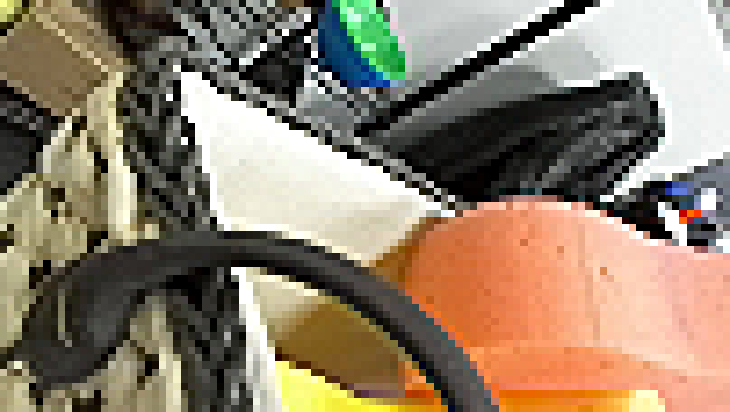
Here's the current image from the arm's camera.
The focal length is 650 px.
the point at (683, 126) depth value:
1.7 metres.
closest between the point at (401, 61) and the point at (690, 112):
The point at (401, 61).
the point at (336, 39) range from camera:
0.9 metres.
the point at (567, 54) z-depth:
1.5 metres.
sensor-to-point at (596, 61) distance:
1.5 metres.
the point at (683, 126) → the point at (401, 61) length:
1.1 metres.
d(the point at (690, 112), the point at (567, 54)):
0.4 metres.
